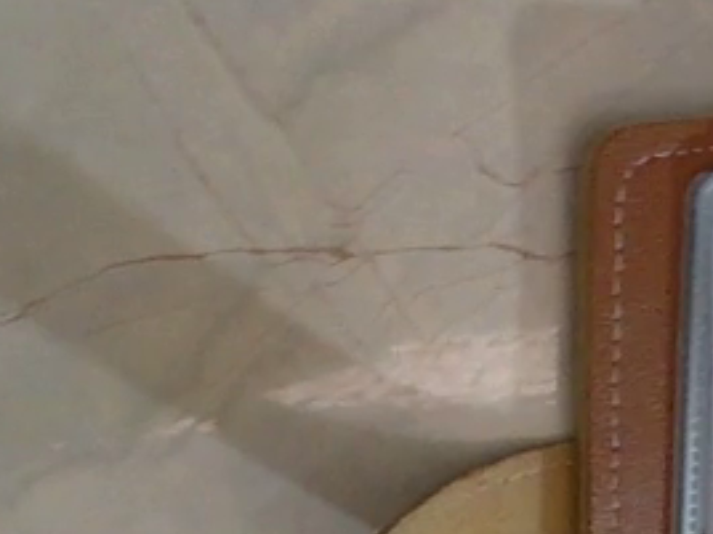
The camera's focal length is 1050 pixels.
Operator: What's the distance to the point at 59,240 from the camera position?
Robot: 0.114m.
Operator: i need the depth for the point at 264,41
Robot: 0.112m.
Operator: Estimate the real-world distance between the point at 235,189 and the point at 304,394.
Robot: 0.026m.
Operator: Distance of the point at 589,179 relative to the point at 70,484?
Robot: 0.070m.
